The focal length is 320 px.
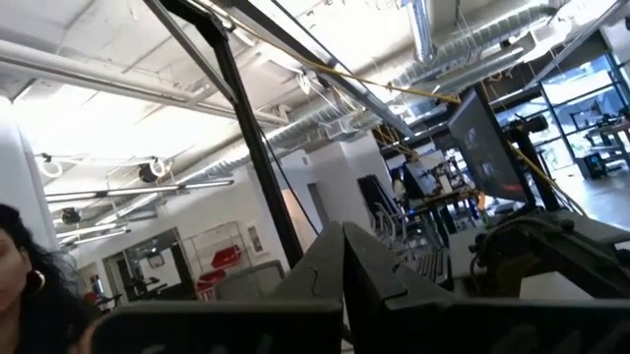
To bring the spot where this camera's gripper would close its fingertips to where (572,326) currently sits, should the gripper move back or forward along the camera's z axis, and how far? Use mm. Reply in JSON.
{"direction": "back", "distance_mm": 75}

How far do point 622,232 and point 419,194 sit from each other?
300.5 cm

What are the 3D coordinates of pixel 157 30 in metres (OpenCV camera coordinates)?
(-1.300, -1.246, 2.653)

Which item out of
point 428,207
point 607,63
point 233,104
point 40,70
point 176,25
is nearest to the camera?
point 176,25

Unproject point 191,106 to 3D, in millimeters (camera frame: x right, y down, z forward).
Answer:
(-1307, -789, 3449)

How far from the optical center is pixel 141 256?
524.9cm

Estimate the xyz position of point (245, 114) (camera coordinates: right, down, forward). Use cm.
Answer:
(-16.2, -15.9, 78.0)

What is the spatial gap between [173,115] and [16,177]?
6.097ft

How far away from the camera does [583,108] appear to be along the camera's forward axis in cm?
511.9

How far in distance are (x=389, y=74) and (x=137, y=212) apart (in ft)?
14.98

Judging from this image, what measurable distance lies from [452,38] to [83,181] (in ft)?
17.71

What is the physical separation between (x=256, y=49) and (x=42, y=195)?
2.21 metres

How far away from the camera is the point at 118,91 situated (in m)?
2.79

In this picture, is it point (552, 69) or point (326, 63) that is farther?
point (552, 69)

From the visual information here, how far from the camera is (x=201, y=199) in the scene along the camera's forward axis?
5.63 meters

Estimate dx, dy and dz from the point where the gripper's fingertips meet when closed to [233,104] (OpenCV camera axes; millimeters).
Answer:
(-206, -205, 685)

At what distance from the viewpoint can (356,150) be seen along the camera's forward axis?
19.687ft

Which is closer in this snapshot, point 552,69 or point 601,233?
point 601,233

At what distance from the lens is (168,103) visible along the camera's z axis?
3256 millimetres

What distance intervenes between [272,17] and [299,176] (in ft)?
14.28

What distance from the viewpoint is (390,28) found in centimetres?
371.0

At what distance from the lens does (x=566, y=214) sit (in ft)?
3.84

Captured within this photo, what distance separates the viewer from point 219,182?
5.48 meters

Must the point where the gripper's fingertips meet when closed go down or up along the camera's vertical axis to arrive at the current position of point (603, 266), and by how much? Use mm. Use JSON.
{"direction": "down", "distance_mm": 72}

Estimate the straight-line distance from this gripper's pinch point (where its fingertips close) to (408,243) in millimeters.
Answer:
5302

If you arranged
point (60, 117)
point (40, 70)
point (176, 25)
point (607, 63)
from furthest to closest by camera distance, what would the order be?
point (607, 63), point (60, 117), point (40, 70), point (176, 25)

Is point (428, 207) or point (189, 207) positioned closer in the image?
point (428, 207)
